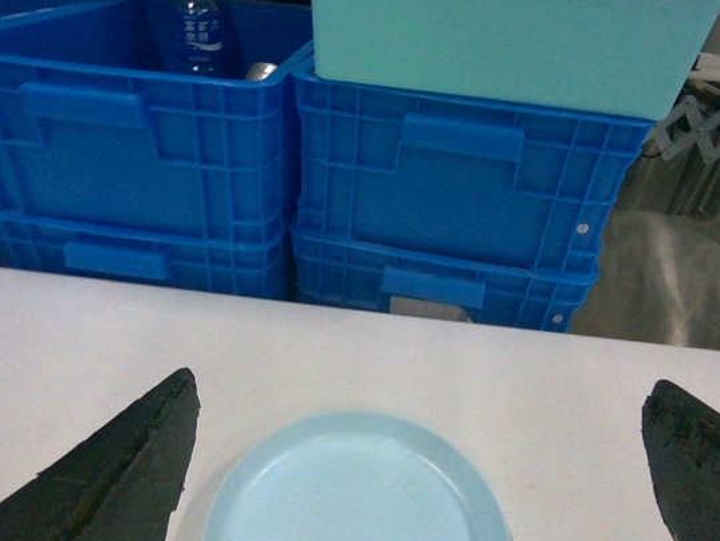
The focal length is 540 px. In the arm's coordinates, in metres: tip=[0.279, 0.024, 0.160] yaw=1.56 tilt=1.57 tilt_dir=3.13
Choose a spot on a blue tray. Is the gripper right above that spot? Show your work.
Blue tray: pixel (357, 505)
Where the gripper would land: below the image
Gap right in the image ≈ -0.001 m
Gap up in the image ≈ 0.152 m
Image right, in the arm's axes = (cos(yaw), sin(yaw)) = (cos(1.56), sin(1.56)) = (0.011, 1.000)
Image up, in the arm's axes = (-sin(yaw), cos(yaw)) = (-1.000, 0.011)
Move = gap right · image right + gap up · image up = -0.001 · (0.011, 1.000) + 0.152 · (-1.000, 0.011) = (-0.152, 0.001) m
Goal = tip + move = (0.279, 0.024) + (-0.152, 0.001) = (0.127, 0.025) m
Length of the move = √((-0.152)² + 0.001²) = 0.152 m
Lined up (within 0.02 m)? 0.152 ≥ 0.02, so no
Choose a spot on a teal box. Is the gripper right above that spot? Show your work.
Teal box: pixel (498, 22)
Where the gripper would land: below the image
Gap right in the image ≈ 0.082 m
Gap up in the image ≈ 0.379 m
Image right, in the arm's axes = (cos(yaw), sin(yaw)) = (cos(1.56), sin(1.56)) = (0.011, 1.000)
Image up, in the arm's axes = (-sin(yaw), cos(yaw)) = (-1.000, 0.011)
Move = gap right · image right + gap up · image up = 0.082 · (0.011, 1.000) + 0.379 · (-1.000, 0.011) = (-0.378, 0.086) m
Goal = tip + move = (0.279, 0.024) + (-0.378, 0.086) = (-0.099, 0.110) m
Length of the move = √((-0.378)² + 0.086²) = 0.388 m
Lined up (within 0.02 m)? 0.388 ≥ 0.02, so no
